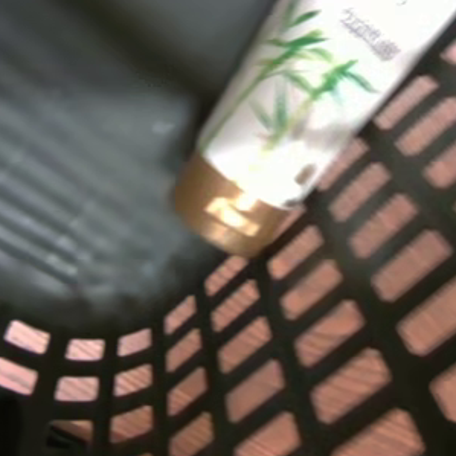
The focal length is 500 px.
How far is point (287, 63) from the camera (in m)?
0.177
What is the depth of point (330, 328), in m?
0.171
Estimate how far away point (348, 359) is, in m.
0.159
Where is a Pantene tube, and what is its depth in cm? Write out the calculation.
Location: (359, 19)
Opposite edges: (260, 30), (368, 118)
Size in the image = √((368 - 260)² + (118 - 30)²) = 139 px
Physical size ≈ 5.2 cm
Depth = focal length · physical size / size in the image = 500 · 5.2 / 139 = 18.7 cm
